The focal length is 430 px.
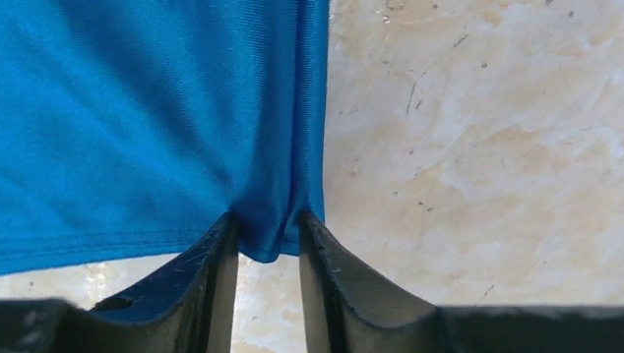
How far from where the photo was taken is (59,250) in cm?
14.6

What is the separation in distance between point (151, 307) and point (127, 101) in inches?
2.95

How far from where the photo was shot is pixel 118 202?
0.141 meters

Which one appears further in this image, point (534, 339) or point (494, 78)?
point (494, 78)

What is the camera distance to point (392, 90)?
0.141 m

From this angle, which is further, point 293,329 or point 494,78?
point 293,329

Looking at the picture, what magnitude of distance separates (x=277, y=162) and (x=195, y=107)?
0.032 m

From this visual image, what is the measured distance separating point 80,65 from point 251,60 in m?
0.049

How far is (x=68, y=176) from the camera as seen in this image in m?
0.132

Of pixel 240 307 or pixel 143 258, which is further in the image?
pixel 240 307

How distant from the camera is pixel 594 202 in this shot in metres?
0.192

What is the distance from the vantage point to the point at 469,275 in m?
0.202

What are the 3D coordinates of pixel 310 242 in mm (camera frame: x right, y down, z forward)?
(-1, 17, 114)

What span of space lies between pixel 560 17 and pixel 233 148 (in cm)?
11.3

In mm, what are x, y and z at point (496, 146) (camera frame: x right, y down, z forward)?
(68, -11, 163)

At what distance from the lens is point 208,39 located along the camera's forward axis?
0.393ft

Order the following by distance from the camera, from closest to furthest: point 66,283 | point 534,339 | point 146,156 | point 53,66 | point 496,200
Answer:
point 534,339 → point 53,66 → point 146,156 → point 66,283 → point 496,200

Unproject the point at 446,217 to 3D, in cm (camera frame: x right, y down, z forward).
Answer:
(5.4, 1.7, 17.8)

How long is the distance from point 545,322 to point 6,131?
0.467 feet

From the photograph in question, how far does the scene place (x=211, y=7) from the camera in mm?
115

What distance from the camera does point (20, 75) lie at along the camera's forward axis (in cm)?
11.3

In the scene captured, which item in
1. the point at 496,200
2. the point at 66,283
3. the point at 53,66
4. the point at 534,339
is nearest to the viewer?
the point at 534,339

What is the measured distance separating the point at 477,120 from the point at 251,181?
0.083 metres
